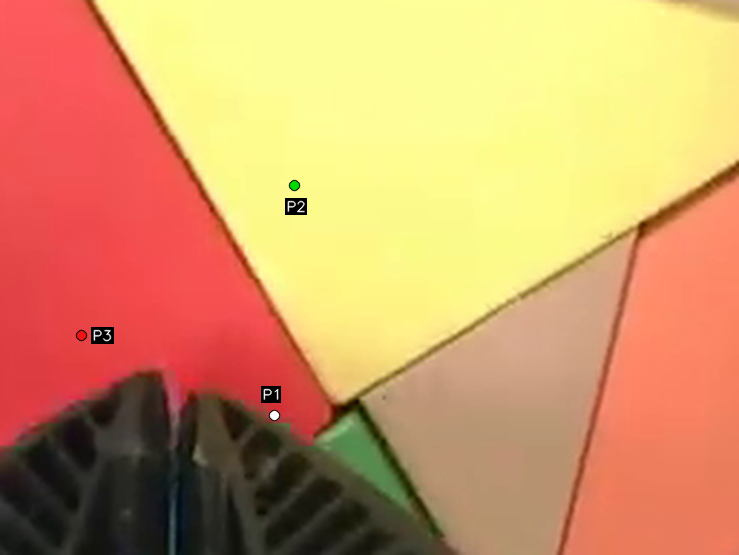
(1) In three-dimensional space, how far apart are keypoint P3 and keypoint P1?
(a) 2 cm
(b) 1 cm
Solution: a
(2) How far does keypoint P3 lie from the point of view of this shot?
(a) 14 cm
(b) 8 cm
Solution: a
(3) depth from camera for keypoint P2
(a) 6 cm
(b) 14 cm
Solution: b
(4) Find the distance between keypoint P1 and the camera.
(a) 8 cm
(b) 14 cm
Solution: b
